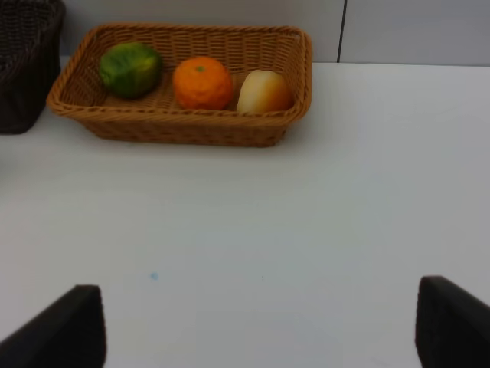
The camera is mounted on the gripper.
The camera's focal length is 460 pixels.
<question>distance from fingertips to the tan basket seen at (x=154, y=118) (centimetres)?</question>
<answer>40.1</answer>
